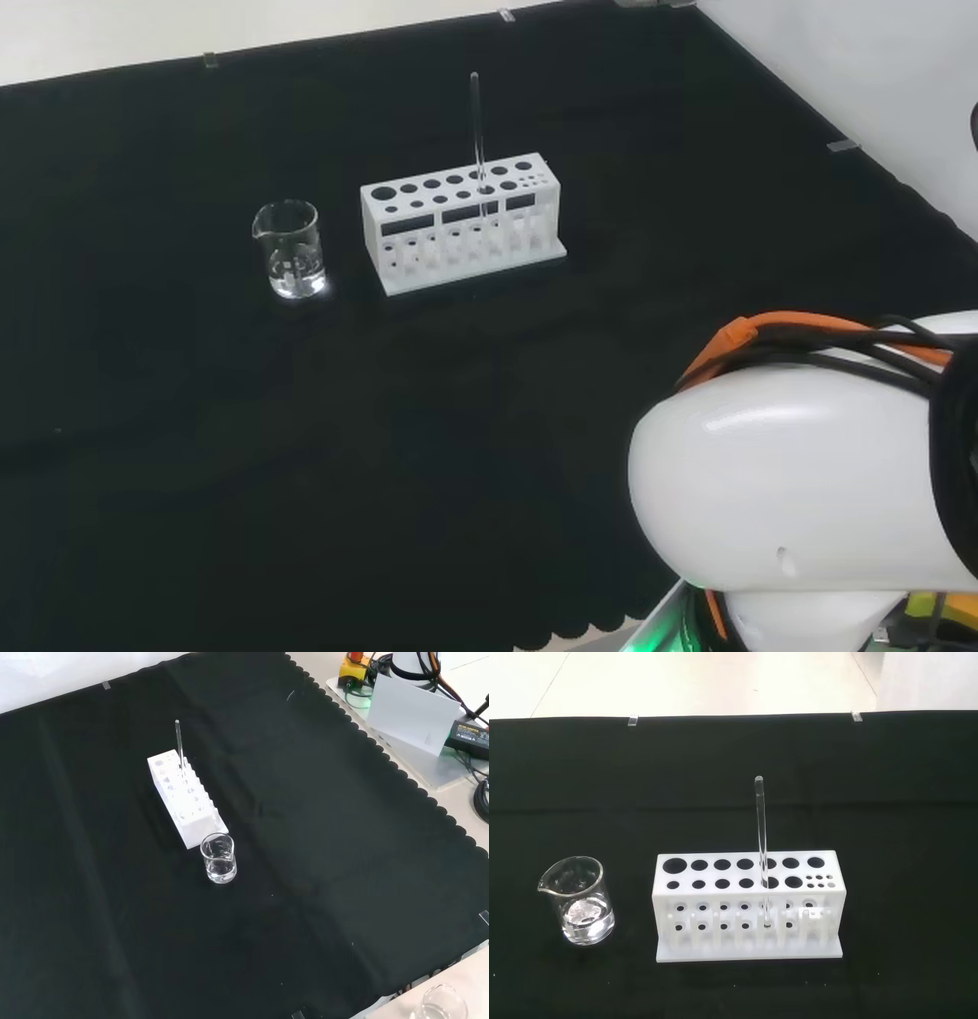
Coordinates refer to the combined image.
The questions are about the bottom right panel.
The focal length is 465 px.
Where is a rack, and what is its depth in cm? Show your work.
Position in the image: (749, 920)
Endpoints: (654, 907), (844, 903)
Apparent span = √((844 − 654)² + (907 − 903)²) = 190 px
True span ≈ 22.7 cm
Distance from the camera = focal length × true span / apparent span = 465 × 22.7 / 190 = 55.6 cm
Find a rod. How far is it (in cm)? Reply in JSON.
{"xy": [760, 828], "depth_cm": 48.4}
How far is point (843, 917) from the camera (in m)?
0.625
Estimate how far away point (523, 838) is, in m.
0.745
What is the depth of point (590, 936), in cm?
58.4
